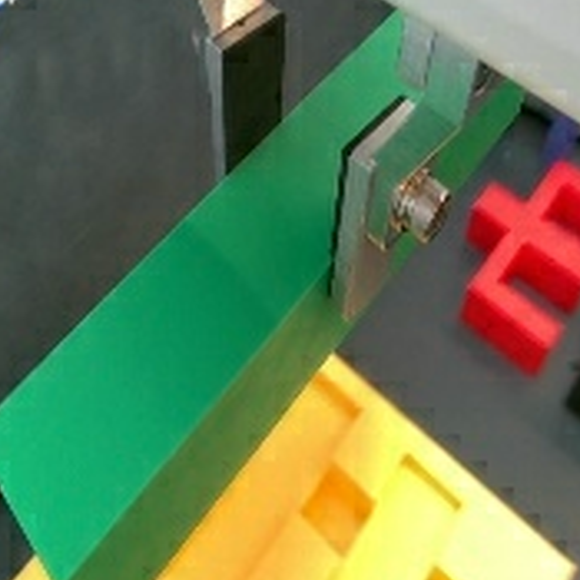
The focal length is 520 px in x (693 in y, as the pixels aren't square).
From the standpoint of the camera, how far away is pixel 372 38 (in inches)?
7.49

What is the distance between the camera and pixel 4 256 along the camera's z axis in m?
0.354

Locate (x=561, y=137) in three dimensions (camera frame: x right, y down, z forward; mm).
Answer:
(254, -107, 504)

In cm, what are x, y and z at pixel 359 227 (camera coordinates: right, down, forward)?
(1.6, -1.1, 12.6)

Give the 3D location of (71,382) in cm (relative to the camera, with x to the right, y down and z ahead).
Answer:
(-5.5, 1.7, 12.7)

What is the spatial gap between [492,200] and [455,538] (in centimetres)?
24.8

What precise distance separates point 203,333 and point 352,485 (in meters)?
0.199

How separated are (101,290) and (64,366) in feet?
0.917

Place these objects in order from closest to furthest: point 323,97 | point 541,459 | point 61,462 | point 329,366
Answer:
point 61,462 → point 323,97 → point 329,366 → point 541,459

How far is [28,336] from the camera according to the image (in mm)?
361

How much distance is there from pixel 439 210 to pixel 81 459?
9.2 cm

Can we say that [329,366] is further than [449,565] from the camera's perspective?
Yes

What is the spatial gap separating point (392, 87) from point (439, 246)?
310 millimetres

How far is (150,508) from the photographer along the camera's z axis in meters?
0.122

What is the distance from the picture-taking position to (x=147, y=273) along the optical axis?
0.143m

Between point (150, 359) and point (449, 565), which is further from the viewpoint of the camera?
point (449, 565)

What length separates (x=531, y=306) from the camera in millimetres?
439

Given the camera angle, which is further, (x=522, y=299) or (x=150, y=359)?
(x=522, y=299)

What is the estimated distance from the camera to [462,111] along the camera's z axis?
0.367ft

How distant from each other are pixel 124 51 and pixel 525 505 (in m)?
0.388

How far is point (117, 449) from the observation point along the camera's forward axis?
11.9 centimetres

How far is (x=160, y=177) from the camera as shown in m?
0.426

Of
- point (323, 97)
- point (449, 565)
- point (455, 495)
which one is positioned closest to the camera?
point (323, 97)
